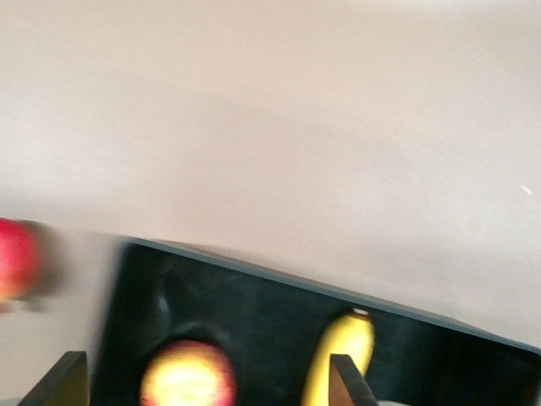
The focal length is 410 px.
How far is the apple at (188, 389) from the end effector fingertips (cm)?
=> I'd put it at 17.9 centimeters.
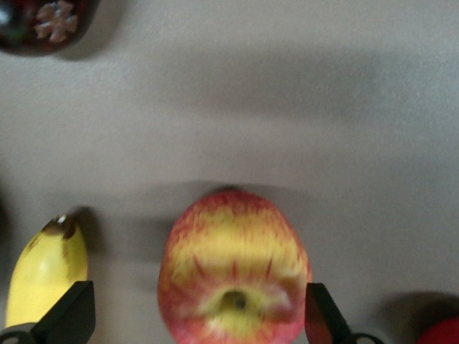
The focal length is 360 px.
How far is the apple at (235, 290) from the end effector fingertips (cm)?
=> I'd put it at 2.6 centimeters.
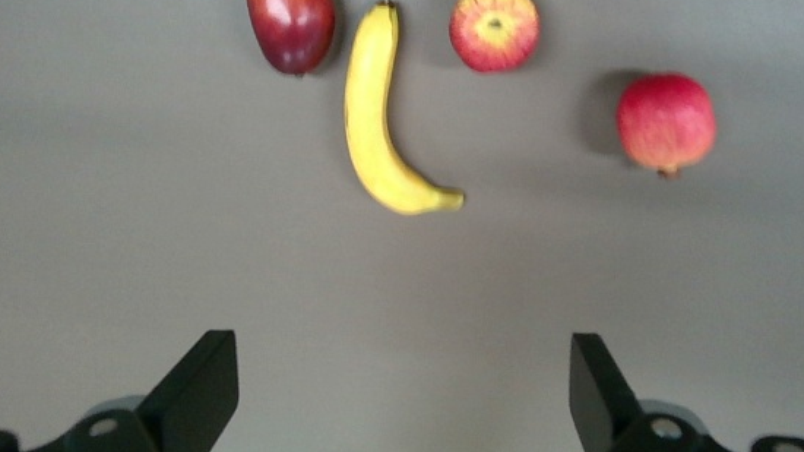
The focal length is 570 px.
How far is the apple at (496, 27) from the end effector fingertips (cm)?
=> I'd put it at 30.6 centimeters.
